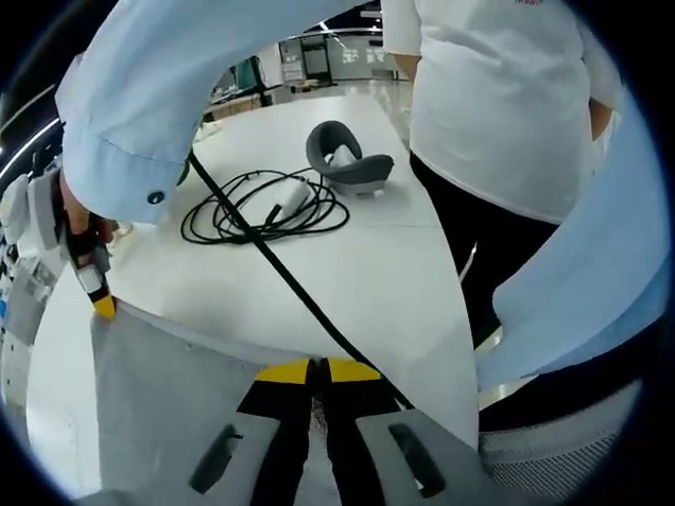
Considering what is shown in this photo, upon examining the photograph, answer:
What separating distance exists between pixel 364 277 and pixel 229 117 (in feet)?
4.719

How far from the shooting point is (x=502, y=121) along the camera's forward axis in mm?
180

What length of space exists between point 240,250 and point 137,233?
0.360 metres

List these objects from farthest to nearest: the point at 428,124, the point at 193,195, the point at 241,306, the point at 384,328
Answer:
the point at 193,195 → the point at 428,124 → the point at 241,306 → the point at 384,328

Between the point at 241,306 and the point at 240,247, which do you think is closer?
the point at 241,306

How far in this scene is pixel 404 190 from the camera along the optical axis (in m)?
0.377

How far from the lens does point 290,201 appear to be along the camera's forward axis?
33.1 centimetres

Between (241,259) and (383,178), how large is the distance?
0.809 feet

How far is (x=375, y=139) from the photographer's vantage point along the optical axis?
552 mm

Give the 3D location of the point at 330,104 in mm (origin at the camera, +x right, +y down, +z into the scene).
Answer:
(-29, -733, 940)

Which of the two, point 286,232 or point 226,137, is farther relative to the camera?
point 226,137

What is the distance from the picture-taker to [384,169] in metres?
0.318

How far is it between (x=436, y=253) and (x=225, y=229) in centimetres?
31.7

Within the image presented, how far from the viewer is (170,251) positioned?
328 mm

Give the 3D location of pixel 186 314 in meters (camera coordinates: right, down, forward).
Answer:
(-0.199, 0.081, 0.242)

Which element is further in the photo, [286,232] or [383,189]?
[383,189]

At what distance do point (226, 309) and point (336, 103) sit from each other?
1086 mm

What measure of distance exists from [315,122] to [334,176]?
52.9cm

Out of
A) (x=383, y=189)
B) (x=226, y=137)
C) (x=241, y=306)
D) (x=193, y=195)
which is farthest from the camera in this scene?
(x=226, y=137)

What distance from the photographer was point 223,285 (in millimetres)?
270

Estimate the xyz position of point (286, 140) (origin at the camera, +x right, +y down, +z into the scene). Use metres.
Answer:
(-0.151, -0.336, 0.603)

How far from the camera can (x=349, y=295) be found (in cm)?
24.9

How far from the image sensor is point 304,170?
0.436 meters
